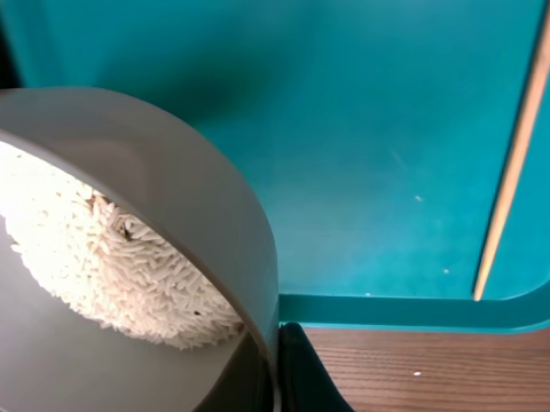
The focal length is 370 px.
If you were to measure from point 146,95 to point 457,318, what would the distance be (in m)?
0.224

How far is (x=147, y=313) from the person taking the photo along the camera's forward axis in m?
0.129

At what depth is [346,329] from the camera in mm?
236

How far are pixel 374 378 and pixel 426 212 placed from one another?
0.145m

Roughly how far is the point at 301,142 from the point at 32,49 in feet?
0.483

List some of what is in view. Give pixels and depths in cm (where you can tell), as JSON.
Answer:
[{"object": "teal tray", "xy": [367, 172], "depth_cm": 20.2}, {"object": "grey bowl", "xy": [139, 150]}]

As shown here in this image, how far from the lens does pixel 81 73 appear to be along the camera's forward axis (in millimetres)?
195

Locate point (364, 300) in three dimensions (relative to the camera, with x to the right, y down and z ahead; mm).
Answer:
(58, 61, 240)

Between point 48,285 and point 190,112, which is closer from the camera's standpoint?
point 48,285

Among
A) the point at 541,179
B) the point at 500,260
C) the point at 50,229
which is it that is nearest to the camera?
the point at 50,229

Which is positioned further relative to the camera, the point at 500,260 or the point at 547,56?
the point at 500,260

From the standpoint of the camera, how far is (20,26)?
18.6 cm

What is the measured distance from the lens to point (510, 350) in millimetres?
252

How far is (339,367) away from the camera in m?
0.277

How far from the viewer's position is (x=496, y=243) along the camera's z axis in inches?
8.21

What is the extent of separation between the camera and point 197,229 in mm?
72

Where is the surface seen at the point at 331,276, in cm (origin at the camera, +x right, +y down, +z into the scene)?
(3.6, 4.5, 23.7)

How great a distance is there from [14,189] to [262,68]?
0.120 metres
